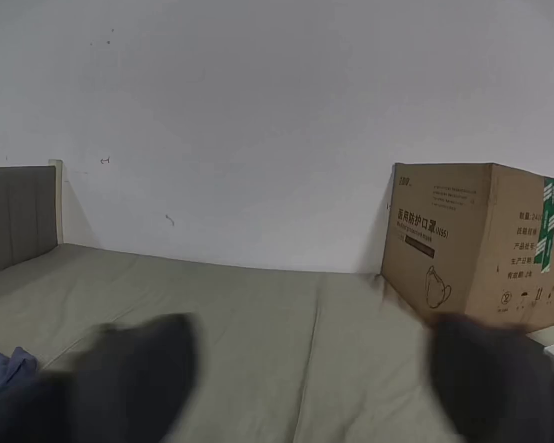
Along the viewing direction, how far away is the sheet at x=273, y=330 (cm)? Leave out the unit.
70.3
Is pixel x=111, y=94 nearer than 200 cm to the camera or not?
Yes.
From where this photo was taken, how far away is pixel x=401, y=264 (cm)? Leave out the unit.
100.7
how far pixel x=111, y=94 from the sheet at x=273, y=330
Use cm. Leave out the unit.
114.1
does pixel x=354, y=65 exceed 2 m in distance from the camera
No.
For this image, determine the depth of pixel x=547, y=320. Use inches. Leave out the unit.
23.9
